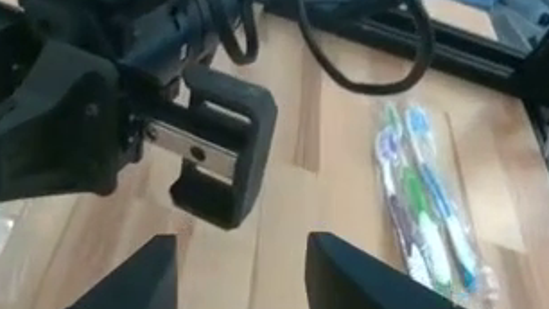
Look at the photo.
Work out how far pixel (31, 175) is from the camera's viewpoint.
I'd say 19.5 centimetres.
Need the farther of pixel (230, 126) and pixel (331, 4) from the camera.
Pixel (331, 4) is farther.
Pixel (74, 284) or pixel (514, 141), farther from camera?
Pixel (514, 141) is further.
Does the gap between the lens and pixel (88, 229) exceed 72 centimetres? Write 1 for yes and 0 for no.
0
